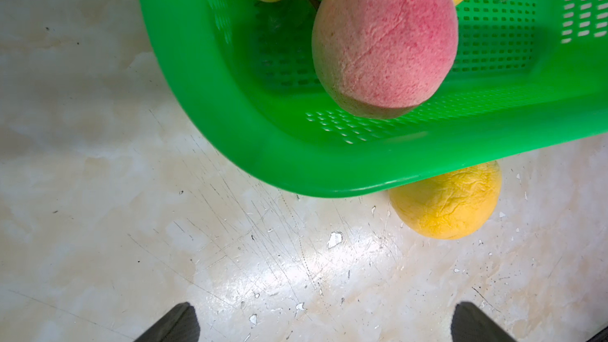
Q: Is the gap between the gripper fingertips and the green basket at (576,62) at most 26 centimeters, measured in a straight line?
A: No
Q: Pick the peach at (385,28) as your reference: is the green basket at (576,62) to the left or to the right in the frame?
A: right
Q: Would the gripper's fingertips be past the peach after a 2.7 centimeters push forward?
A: No
